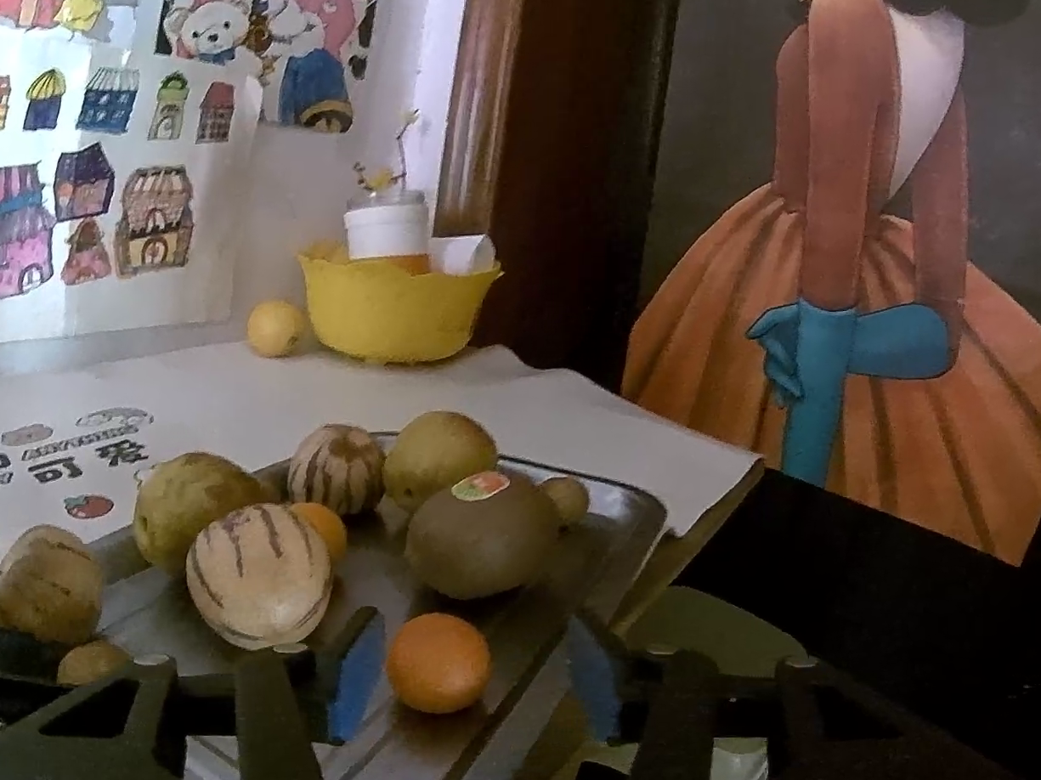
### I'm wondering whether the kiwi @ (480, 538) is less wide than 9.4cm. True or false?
True

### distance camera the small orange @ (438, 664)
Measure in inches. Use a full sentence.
The camera sees the small orange @ (438, 664) at a depth of 7.5in.

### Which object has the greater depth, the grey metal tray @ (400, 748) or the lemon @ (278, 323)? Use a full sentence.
As for the grey metal tray @ (400, 748) and the lemon @ (278, 323), the farther away is the lemon.

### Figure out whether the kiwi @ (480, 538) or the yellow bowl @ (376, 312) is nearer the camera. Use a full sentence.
Looking at the yellow bowl @ (376, 312) and the kiwi @ (480, 538), what sits nearer the lens is the kiwi.

